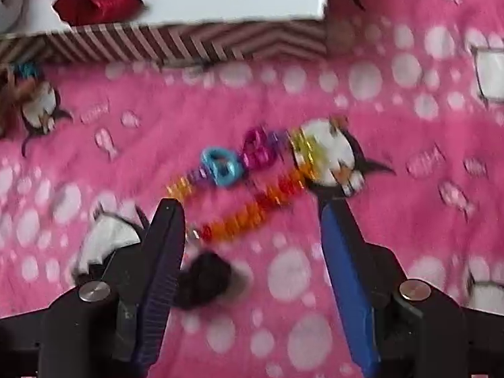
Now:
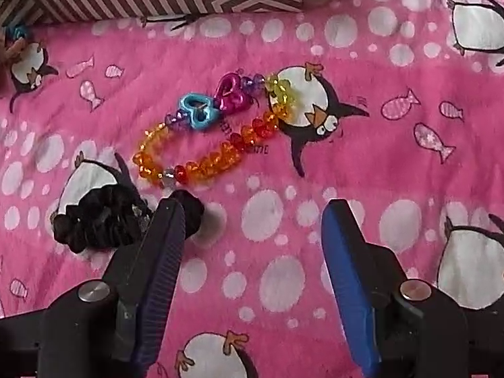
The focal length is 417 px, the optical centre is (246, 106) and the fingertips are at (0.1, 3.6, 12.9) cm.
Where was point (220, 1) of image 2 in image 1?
[241, 48]
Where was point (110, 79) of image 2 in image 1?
[127, 127]
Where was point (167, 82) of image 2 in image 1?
[188, 134]
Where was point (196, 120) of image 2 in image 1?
[220, 175]
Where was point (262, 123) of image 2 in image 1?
[288, 181]
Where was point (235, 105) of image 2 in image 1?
[260, 162]
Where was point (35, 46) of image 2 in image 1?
[46, 86]
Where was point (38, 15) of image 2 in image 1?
[48, 53]
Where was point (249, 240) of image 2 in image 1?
[277, 299]
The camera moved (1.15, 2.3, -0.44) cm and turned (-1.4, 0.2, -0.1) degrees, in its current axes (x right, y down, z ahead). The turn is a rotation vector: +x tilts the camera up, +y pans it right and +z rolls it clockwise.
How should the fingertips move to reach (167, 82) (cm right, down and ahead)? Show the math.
In image 1: (188, 134)
Lens distortion: small
Corrected for the turn = (188, 134) rotated by (1.4, -0.2, 0.1) degrees = (187, 124)
Disparity in y = 124 − 82 = 42 px
Pixels from centre = 124 − 106 = 18 px
Depth = (focal length × move down − pixels from centre × move ahead) ÷ disparity = (417 × 2.3 − 18 × (-0.44)) ÷ 42 = (959.1 − (-7.92)) ÷ 42 = 967.02 ÷ 42 = 23.0 cm
Right of the camera = (x − centre x) × depth ÷ focal length = (167 − 246) × 23.0 ÷ 417 = -4.4 cm
Down from the camera = (y − centre y) × depth ÷ focal length = (82 − 106) × 23.0 ÷ 417 = -1.3 cm
From the fingertips = (right, down, depth) − fingertips = (-4.4, -1.3, 23.0) − (0.1, 3.6, 12.9) = (-4.5, -4.9, 10.1) cm
Between the fingers? no
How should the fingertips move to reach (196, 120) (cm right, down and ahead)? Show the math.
In image 1: (220, 175)
Lens distortion: small
Corrected for the turn = (220, 175) rotated by (1.4, -0.2, 0.1) degrees = (219, 165)
Disparity in y = 165 − 120 = 45 px
Pixels from centre = 165 − 106 = 59 px
Depth = (focal length × move down − pixels from centre × move ahead) ÷ disparity = (417 × 2.3 − 59 × (-0.44)) ÷ 45 = (959.1 − (-25.96)) ÷ 45 = 985.06 ÷ 45 = 21.9 cm
Right of the camera = (x − centre x) × depth ÷ focal length = (196 − 246) × 21.9 ÷ 417 = -2.6 cm
Down from the camera = (y − centre y) × depth ÷ focal length = (120 − 106) × 21.9 ÷ 417 = 0.7 cm
From the fingertips = (right, down, depth) − fingertips = (-2.6, 0.7, 21.9) − (0.1, 3.6, 12.9) = (-2.7, -2.9, 9.0) cm
Between the fingers? no
